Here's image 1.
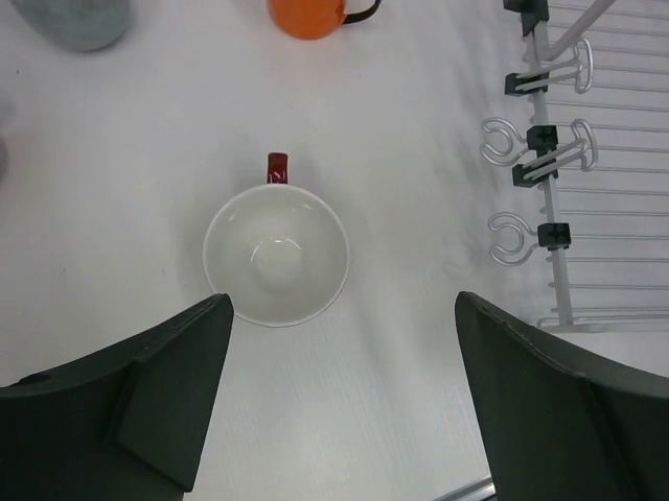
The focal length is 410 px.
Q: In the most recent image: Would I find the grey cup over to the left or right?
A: left
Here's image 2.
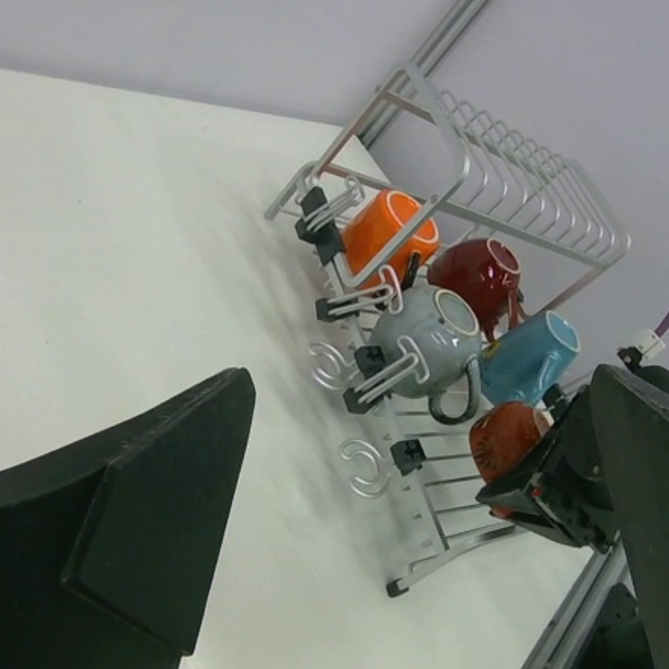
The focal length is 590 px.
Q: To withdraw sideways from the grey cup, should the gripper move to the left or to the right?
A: left
